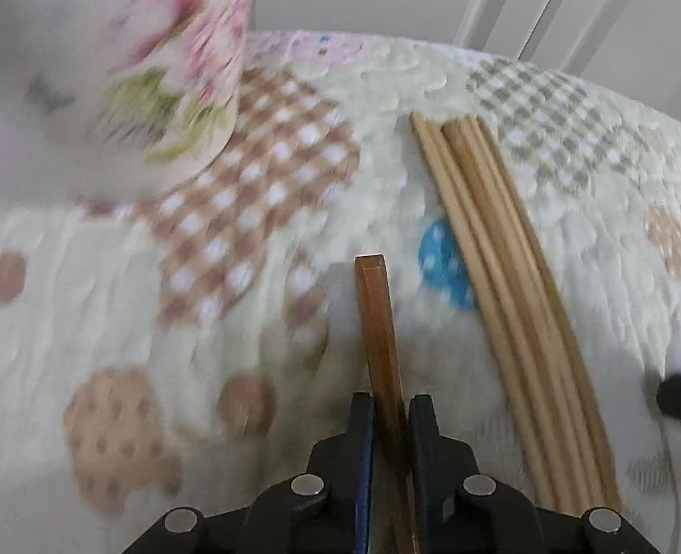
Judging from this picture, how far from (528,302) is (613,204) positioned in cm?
9.6

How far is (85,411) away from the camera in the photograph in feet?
0.378

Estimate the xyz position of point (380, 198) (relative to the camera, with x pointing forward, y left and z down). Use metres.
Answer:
(0.163, -0.016, -0.032)

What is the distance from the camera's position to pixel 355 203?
6.32 inches

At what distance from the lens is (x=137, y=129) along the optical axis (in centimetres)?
11.8

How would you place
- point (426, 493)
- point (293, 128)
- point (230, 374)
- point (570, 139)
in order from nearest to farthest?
point (426, 493)
point (230, 374)
point (293, 128)
point (570, 139)

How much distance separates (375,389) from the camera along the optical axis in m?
0.126

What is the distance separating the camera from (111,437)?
11.3 cm

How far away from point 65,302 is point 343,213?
0.115 meters

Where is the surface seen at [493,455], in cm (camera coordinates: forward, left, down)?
(12.1, -5.0, 6.0)

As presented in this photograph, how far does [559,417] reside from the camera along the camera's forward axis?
12.4cm

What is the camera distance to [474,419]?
0.415 feet

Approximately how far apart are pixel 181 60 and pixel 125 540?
0.488 feet

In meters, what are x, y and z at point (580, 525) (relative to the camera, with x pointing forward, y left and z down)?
(0.059, -0.046, 0.049)

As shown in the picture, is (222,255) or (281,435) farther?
(222,255)

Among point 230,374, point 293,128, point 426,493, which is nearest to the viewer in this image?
point 426,493

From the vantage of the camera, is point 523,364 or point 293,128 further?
point 293,128

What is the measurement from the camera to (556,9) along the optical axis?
381mm

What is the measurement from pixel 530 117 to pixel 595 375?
0.476 feet

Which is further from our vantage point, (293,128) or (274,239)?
(293,128)

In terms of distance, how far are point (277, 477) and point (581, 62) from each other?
2.036 feet

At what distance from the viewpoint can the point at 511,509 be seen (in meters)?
0.064

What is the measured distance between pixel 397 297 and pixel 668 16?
1.962ft
